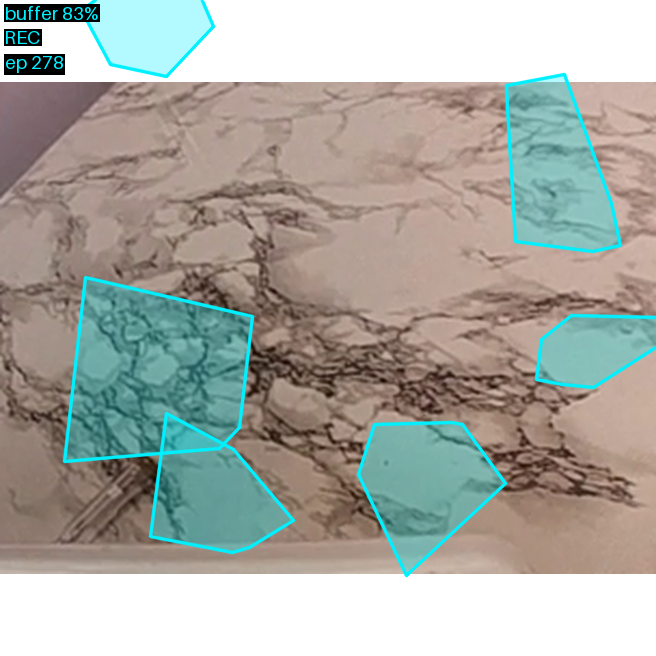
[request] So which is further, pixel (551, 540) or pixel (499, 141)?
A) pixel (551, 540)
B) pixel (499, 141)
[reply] B
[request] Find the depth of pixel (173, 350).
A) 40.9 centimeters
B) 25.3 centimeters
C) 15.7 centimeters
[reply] A
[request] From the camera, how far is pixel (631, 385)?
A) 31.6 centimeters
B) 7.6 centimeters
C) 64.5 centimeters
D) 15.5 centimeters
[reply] A
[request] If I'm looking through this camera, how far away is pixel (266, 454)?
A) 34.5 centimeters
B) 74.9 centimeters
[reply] A
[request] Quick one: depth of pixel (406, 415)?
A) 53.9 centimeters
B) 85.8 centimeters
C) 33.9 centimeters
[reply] C
